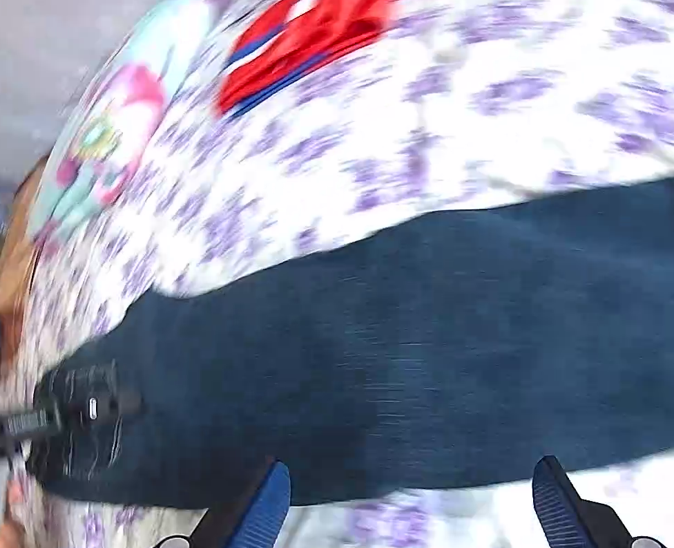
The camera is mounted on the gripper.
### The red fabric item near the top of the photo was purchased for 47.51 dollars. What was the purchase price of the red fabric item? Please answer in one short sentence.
The red fabric item was purchased for 47.51 dollars.

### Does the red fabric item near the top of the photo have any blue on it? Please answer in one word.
Yes

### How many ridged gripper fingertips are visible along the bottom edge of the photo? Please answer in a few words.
Two fingertips

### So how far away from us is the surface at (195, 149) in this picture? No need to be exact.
507 mm

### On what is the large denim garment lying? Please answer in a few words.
On a white cloth with purple flowers

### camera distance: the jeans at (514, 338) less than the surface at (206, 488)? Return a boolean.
True

